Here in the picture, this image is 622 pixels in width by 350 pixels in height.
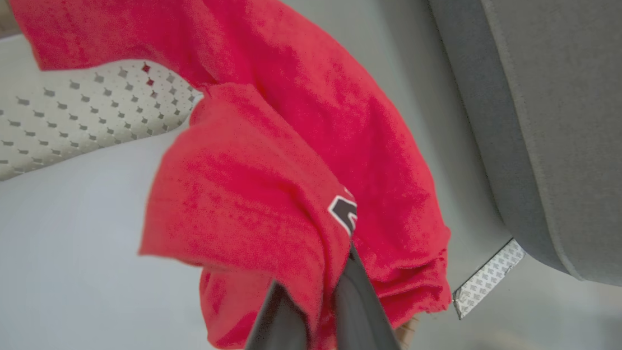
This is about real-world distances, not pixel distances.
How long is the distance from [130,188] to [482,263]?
46.4 centimetres

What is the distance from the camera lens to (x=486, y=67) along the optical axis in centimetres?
31.3

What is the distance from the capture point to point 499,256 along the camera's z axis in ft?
1.336

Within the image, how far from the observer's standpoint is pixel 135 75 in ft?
0.570

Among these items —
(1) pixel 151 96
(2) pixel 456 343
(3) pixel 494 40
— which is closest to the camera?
(1) pixel 151 96

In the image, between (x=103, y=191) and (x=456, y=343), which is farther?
(x=456, y=343)

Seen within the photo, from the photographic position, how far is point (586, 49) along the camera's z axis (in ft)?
0.757

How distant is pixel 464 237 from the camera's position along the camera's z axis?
1.307ft

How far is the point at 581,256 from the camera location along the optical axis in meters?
0.290

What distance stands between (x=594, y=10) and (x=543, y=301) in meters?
0.445

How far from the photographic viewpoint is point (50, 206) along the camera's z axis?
184 mm

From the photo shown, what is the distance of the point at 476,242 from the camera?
40.3cm

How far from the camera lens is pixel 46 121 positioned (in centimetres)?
16.8

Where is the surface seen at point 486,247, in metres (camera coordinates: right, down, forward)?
(0.272, 0.112, 0.407)

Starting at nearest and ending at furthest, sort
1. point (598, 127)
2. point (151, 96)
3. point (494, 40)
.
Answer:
point (151, 96), point (598, 127), point (494, 40)

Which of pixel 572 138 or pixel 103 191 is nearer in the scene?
pixel 103 191

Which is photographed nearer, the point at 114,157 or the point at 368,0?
the point at 114,157

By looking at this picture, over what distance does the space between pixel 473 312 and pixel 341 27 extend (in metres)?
0.440

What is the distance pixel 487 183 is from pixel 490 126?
11.2 centimetres

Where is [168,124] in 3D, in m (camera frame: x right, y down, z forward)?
(-0.112, -0.040, 0.218)

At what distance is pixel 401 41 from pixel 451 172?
205 mm

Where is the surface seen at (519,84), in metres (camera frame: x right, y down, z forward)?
(0.220, -0.096, 0.286)

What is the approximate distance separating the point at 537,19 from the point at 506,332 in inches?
16.83
